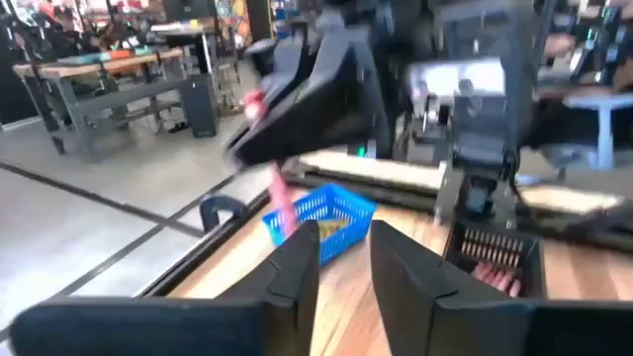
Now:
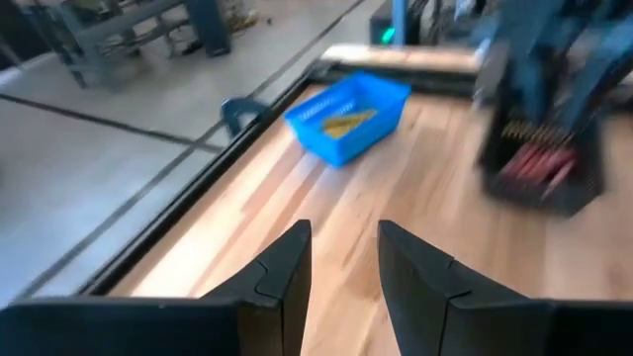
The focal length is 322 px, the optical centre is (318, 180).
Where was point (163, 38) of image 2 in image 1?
[153, 116]
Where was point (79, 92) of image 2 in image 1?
[56, 158]
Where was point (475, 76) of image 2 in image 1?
[436, 194]
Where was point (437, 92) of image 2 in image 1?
[403, 205]
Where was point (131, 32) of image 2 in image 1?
[124, 108]
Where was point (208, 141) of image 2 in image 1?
[179, 220]
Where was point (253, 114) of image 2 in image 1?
[231, 212]
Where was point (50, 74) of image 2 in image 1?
[31, 138]
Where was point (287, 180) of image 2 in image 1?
hidden
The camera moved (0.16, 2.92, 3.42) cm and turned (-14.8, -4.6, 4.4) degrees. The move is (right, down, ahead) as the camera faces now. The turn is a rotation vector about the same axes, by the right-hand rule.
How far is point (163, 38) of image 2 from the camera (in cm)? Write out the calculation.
Match in image 1: (153, 116)
Lens distortion: small
With the camera's turn undone = (153, 116) rotated by (14.8, 4.6, -4.4) degrees = (165, 40)
Parallax in x = 165 − 163 = 2 px, too small to triangulate
Estimated depth ≈ 367.4 cm
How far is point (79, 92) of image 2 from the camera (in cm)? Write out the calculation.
Match in image 1: (56, 158)
Lens distortion: small
With the camera's turn undone = (56, 158) rotated by (14.8, 4.6, -4.4) degrees = (83, 94)
Parallax in x = 83 − 79 = 4 px, too small to triangulate
Estimated depth ≈ 319.0 cm
